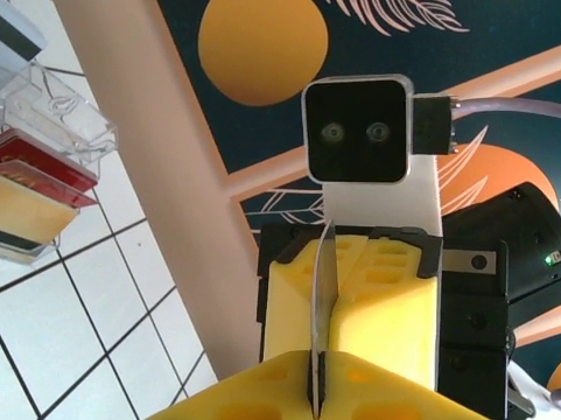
**Question:** Give me the depth of the card located at <317, 303>. Measure in millimeters. Roughly is fine. Reply in plain English.
**Answer:** Around 100 mm.

**Question:** Find which of the spot at pixel <503, 279> and the spot at pixel <474, 190> lies farther from the camera. Reply in plain English.
**Answer:** The spot at pixel <474, 190> is deeper.

**Question:** Looking at this photo, what's the depth of the spot at pixel <181, 151> (millimeters)? Roughly is fine. Reply in plain English.
**Answer:** I'd say 669 mm.

**Question:** What depth would a depth sensor at the camera report for the spot at pixel <172, 340> (millimeters)? Roughly is fine. Reply in plain English.
**Answer:** Approximately 579 mm.

**Question:** Report the depth value at the spot at pixel <425, 327>. Measure in millimeters. Roughly is fine. Reply in plain English.
**Answer:** It's about 123 mm away.

